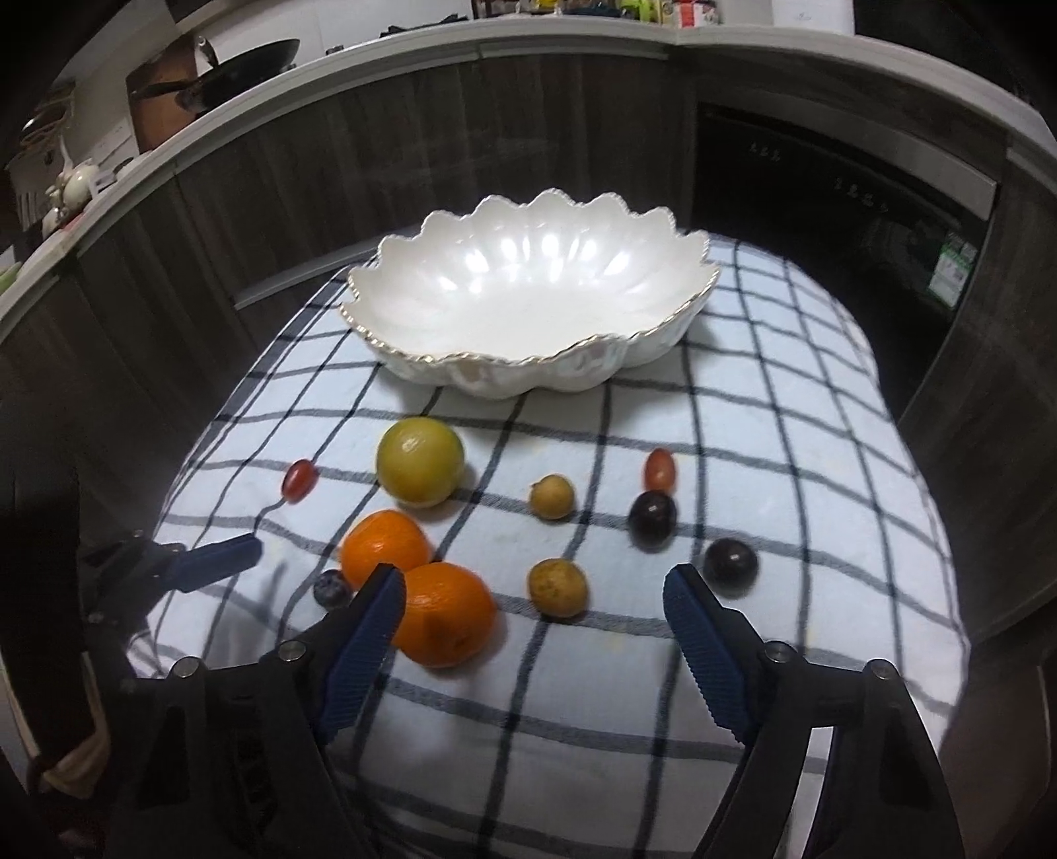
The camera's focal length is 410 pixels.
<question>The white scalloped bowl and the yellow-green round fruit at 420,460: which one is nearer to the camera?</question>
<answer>yellow-green round fruit</answer>
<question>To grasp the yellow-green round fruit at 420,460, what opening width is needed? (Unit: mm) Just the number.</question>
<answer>46</answer>
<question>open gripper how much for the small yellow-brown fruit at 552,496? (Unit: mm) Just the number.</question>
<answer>24</answer>
